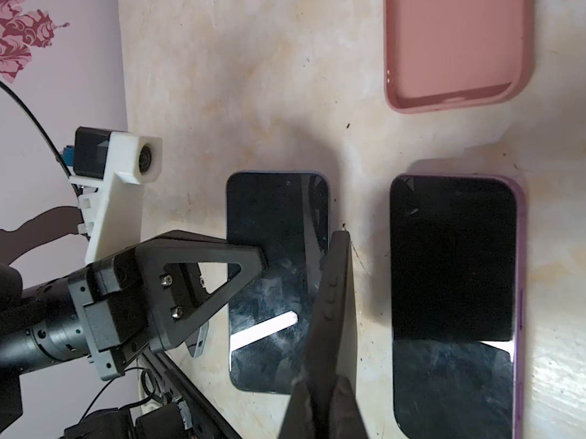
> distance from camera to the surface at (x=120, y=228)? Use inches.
10.4in
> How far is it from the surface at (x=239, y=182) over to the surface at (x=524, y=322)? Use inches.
7.0in
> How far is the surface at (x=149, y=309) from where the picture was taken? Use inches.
9.7in
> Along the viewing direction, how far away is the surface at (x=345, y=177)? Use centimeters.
24.4cm
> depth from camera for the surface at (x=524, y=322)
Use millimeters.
161mm
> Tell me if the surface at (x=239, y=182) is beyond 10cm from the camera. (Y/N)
Y
